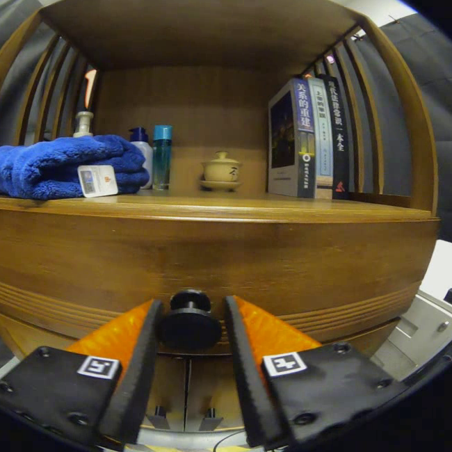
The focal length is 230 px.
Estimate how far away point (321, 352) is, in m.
0.062
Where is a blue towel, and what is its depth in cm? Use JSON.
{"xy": [26, 171], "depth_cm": 14.4}
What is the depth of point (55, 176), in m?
0.177
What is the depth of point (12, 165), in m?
0.157
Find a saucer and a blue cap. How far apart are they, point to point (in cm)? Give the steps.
Saucer: pixel (218, 185), depth ≈ 44.6 cm
Blue cap: pixel (162, 129), depth ≈ 43.1 cm
Difference in the image plane ≈ 17.1 cm
Depth difference = 44.6 - 43.1 = 1.5 cm
Total distance = √(difference in the image plane² + depth difference²) = √(17.1² + 1.5²) = 17.2 cm
